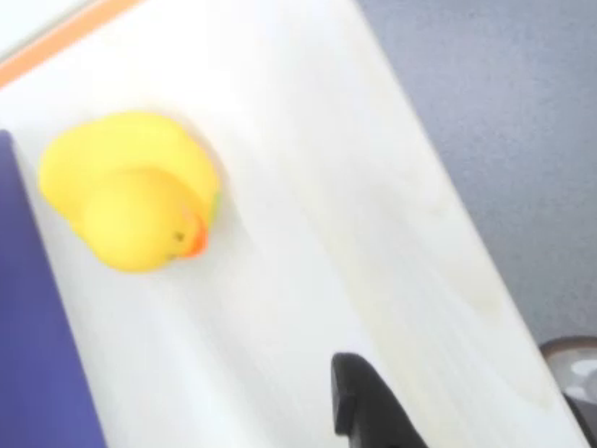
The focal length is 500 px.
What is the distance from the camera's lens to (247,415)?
0.625ft

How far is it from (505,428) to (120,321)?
0.144 metres

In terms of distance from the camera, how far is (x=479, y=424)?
0.186m

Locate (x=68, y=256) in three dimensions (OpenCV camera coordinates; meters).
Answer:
(-0.090, 0.013, 0.187)

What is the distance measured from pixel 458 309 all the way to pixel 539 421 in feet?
0.151

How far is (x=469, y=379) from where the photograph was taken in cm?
18.6

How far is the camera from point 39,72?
18.3 centimetres

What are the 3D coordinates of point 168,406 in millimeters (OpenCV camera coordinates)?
(-50, 71, 191)

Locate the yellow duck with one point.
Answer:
(132, 191)

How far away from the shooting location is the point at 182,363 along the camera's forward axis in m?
0.190

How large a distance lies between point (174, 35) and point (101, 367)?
131mm

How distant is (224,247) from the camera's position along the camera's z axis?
189 mm

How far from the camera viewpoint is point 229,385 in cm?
19.0

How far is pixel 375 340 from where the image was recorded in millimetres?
187

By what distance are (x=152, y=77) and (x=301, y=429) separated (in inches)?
5.66
